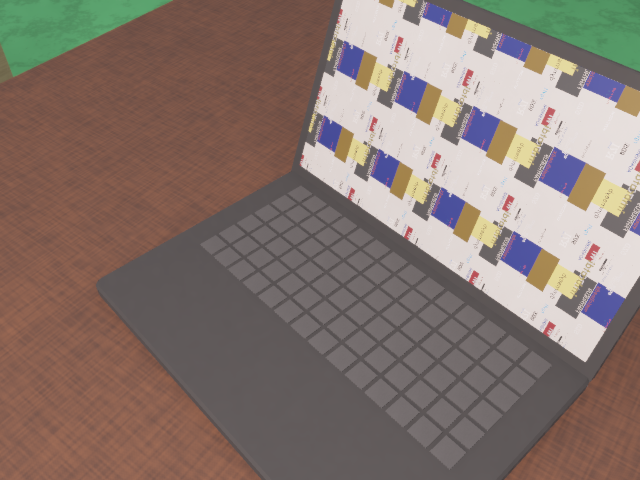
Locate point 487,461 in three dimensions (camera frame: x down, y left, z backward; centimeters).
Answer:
(13.6, -10.3, -39.1)

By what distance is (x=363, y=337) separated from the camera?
1.497 ft

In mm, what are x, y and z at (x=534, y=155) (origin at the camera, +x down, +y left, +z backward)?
(-57, -144, -426)

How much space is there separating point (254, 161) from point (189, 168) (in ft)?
0.207

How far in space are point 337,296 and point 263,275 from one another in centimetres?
6.2

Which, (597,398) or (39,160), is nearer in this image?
(597,398)

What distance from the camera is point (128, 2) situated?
8.600ft

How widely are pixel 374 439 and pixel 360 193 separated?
21.7 centimetres

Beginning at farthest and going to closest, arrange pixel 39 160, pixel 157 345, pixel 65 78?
pixel 65 78 > pixel 39 160 > pixel 157 345

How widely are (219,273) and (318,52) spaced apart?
0.384m

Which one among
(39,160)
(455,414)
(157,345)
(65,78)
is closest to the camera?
(455,414)

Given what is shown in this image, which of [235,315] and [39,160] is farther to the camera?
[39,160]

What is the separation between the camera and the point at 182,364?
44.1 cm

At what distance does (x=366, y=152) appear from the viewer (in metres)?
0.527

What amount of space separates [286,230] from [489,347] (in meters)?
0.192

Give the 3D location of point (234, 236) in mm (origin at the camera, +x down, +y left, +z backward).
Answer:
(-3, 71, -530)

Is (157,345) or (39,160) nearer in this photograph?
(157,345)

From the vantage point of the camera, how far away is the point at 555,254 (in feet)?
1.413

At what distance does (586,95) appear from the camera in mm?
395

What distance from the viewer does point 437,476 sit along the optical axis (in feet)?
1.260

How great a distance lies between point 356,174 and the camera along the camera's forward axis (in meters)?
0.540

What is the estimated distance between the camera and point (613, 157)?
1.284 ft

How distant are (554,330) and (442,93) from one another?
187mm
